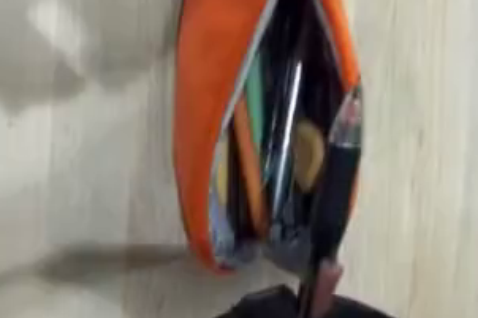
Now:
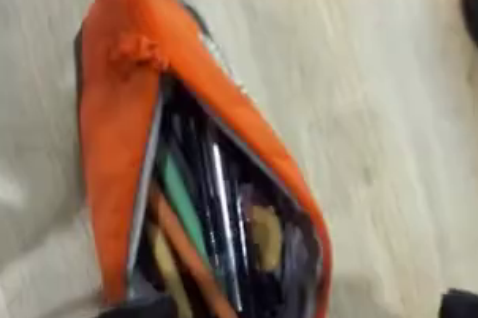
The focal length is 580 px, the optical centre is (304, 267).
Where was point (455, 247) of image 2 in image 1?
[475, 232]
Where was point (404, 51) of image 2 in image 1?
out of view
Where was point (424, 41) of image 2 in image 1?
out of view
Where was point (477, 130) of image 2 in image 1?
out of view
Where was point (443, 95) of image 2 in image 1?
out of view
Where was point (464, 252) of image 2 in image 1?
out of view
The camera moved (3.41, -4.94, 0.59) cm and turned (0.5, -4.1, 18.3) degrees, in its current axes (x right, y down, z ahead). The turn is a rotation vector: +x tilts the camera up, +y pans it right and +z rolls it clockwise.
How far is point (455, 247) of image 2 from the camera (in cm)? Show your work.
Match in image 1: (475, 232)
Lens distortion: small
Without the rotation = (475, 232) rotated by (-0.5, 4.1, -18.3) degrees = (501, 177)
Disparity in y = 177 − 247 = -70 px
Pixels from centre = 177 − 267 = -90 px
Depth = (focal length × move down − pixels from centre × move ahead) / disparity = (580 × (-4.94) − (-90) × 0.59) / (-70) = (-2865.2 − (-53.1)) / (-70) = -2812.1 / (-70) = 40.2 cm
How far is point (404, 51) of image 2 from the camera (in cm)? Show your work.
Match in image 1: out of view, so can't triangulate
Estimated depth ≈ 39.4 cm
